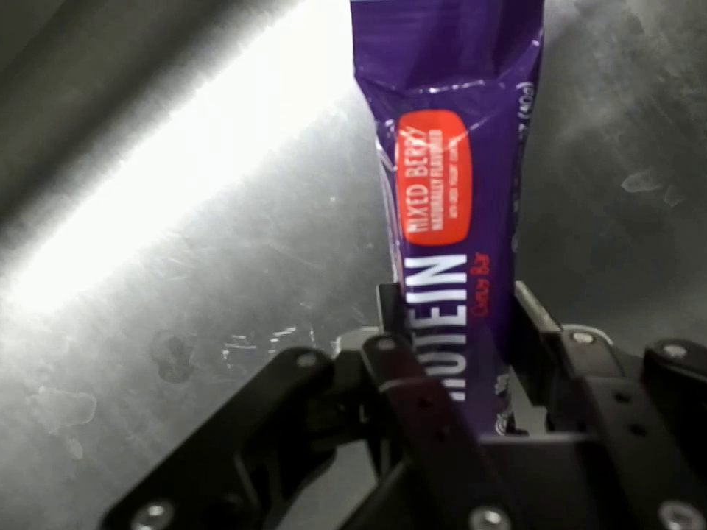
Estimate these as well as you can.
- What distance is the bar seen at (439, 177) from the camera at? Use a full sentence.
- By my estimate, the bar seen at (439, 177) is 133 mm from the camera.
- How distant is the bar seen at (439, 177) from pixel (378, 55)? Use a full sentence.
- The straight-line distance between pixel (378, 55) and the bar seen at (439, 177) is 32 mm.
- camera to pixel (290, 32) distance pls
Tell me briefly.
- The camera sees pixel (290, 32) at a depth of 188 mm.
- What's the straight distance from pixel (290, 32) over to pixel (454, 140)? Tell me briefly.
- Between pixel (290, 32) and pixel (454, 140), the distance is 91 mm.
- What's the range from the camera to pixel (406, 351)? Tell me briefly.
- Looking through the camera, pixel (406, 351) is about 122 mm away.
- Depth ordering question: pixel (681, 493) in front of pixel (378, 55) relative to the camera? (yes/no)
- Yes
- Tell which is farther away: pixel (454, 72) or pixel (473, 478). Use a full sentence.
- Between pixel (454, 72) and pixel (473, 478), the more distant from the lens is pixel (454, 72).
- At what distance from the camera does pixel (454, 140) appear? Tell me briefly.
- In camera coordinates, pixel (454, 140) has a depth of 129 mm.
